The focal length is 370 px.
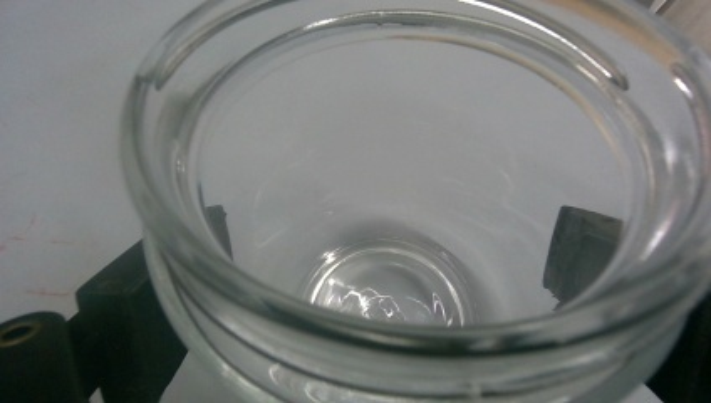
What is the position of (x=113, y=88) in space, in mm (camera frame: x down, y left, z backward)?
(-68, 146, -219)

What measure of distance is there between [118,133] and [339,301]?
157 mm

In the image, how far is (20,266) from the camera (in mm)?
150

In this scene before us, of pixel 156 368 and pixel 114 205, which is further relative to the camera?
pixel 114 205

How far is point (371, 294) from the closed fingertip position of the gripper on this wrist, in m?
0.03

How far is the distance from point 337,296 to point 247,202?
0.255ft

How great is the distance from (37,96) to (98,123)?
0.169ft

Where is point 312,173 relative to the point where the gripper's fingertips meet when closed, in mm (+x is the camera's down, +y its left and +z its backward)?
(-21, 31, -82)

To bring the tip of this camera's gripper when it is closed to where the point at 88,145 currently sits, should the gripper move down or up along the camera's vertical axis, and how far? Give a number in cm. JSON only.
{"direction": "up", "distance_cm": 3.6}

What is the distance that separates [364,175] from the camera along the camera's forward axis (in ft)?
0.64

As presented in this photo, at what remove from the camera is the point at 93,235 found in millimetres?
158

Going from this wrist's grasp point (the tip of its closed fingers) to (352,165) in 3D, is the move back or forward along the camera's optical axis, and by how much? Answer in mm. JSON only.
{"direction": "forward", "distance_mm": 86}

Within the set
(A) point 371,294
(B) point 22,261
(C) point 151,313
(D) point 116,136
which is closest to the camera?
(C) point 151,313

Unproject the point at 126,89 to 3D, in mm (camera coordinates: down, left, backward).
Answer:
(-67, 137, -217)

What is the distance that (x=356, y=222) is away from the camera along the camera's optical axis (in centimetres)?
17.0

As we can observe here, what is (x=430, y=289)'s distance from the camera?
133mm

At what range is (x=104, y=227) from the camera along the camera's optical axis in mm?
161

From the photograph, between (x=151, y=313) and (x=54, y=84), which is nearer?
(x=151, y=313)

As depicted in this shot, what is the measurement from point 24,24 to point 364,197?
0.28m

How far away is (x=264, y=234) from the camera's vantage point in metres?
0.17

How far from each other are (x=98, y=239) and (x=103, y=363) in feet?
0.40

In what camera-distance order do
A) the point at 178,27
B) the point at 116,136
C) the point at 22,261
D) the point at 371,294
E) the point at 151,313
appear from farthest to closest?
the point at 178,27 > the point at 116,136 > the point at 22,261 > the point at 371,294 > the point at 151,313

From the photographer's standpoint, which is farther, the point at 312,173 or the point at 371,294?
the point at 312,173

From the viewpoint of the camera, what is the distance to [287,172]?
19.4 cm

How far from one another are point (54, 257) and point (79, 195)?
0.03 metres

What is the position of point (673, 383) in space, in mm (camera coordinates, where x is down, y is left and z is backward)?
(32, -55, -63)

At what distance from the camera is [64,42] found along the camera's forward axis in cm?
24.7
